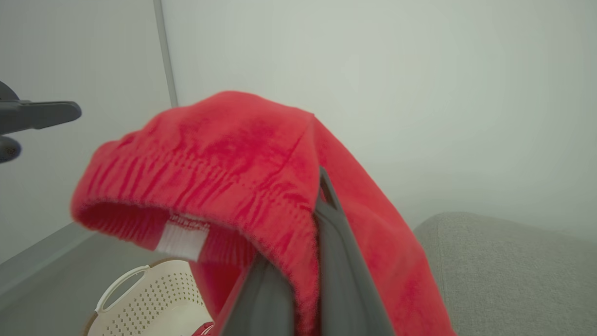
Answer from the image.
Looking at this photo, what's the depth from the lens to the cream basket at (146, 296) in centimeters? 54.2 cm
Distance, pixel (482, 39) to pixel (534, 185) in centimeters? 40.1 cm
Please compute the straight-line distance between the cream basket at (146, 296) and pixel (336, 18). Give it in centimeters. 83.0 cm
